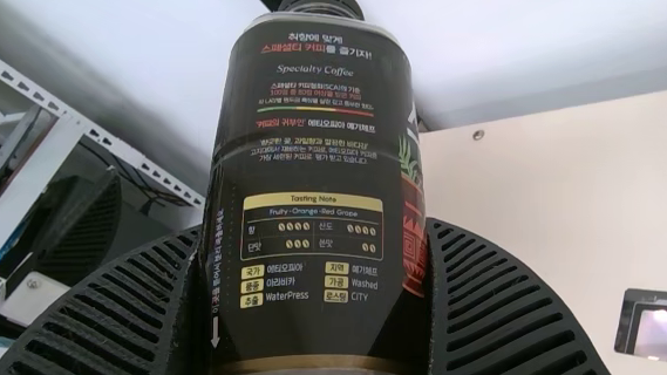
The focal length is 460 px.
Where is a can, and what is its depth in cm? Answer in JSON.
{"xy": [313, 339], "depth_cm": 8.9}
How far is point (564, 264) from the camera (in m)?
0.391
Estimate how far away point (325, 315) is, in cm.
9.1
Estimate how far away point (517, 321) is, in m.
0.084
